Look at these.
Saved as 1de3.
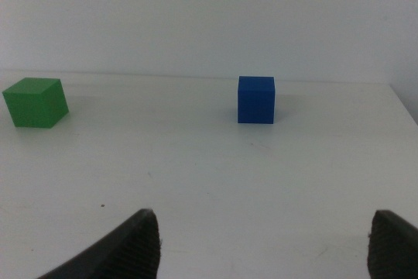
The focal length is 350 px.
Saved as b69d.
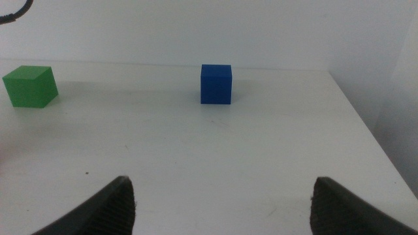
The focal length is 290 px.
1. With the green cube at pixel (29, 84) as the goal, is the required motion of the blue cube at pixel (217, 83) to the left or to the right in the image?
left
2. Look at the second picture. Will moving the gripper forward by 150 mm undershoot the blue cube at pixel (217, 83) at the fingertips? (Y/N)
Y
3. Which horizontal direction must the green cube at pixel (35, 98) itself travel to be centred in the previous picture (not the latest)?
right
